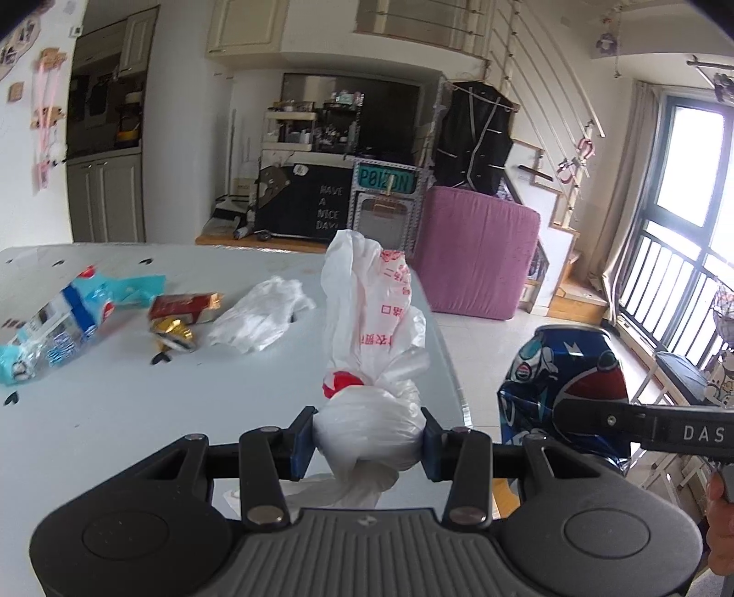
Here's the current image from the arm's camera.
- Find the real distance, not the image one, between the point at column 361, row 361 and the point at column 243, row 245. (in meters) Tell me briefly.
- Straight line: 2.21 meters.
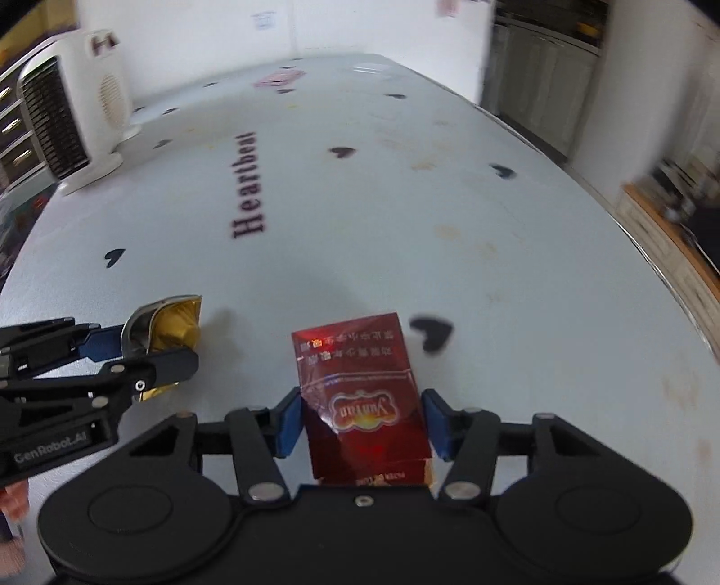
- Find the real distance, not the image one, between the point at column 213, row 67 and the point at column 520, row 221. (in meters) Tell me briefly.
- Straight line: 0.86 meters.
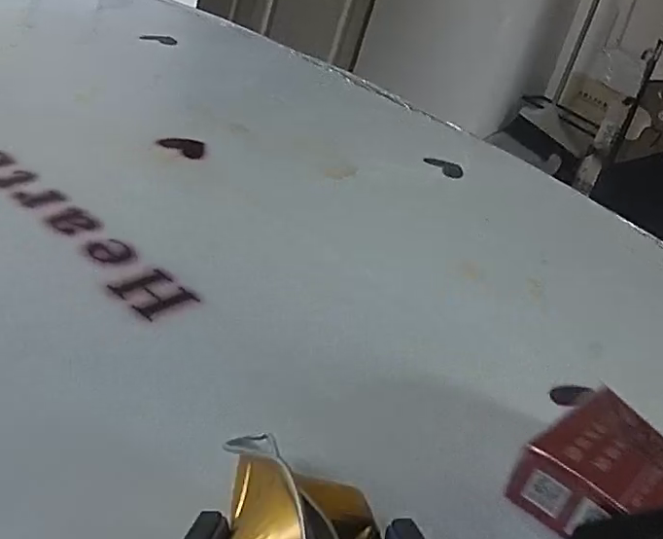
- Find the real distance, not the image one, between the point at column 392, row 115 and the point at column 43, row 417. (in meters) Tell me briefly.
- Straight line: 0.39 meters.
